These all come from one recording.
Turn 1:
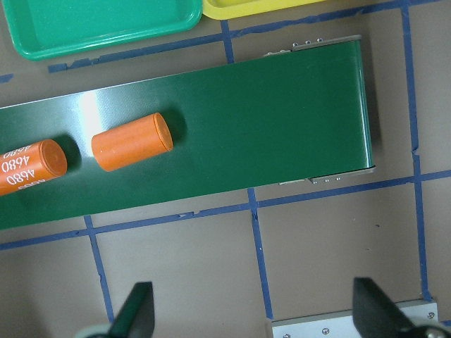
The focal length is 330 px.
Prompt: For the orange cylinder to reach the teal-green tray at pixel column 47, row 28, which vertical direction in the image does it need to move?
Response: up

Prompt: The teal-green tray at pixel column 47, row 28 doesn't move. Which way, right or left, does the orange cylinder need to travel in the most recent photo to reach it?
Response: left

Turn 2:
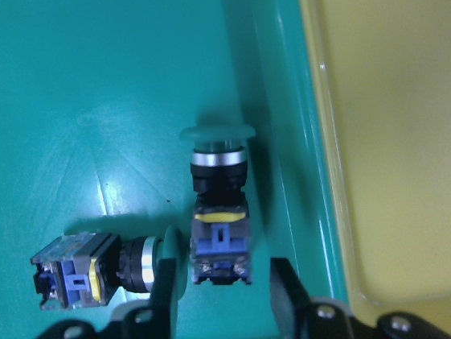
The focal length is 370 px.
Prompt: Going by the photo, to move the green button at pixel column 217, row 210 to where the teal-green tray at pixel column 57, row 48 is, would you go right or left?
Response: left

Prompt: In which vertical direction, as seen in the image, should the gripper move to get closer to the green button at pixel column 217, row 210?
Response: up

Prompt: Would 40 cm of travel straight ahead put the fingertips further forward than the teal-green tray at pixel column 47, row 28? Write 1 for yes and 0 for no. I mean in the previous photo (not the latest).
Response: 1

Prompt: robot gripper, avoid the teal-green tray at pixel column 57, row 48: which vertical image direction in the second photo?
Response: down

